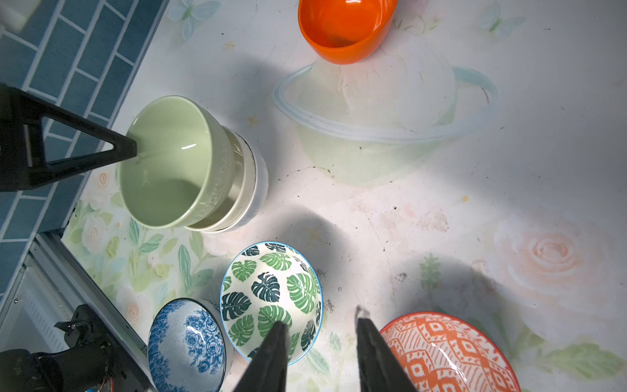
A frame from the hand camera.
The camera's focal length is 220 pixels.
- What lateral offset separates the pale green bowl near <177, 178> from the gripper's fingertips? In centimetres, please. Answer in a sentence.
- The left/right displacement of the pale green bowl near <177, 178> relative to the tool tip is 15.0 centimetres left.
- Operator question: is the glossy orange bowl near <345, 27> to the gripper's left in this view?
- No
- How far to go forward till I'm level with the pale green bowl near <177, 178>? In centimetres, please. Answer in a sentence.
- In the gripper's forward direction, the gap from the tips to the pale green bowl near <177, 178> measures 15.6 centimetres.
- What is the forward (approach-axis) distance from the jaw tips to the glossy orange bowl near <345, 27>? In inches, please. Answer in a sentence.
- In the pointing direction, the distance still to close between the jaws and the glossy orange bowl near <345, 27> is 11.6 inches.
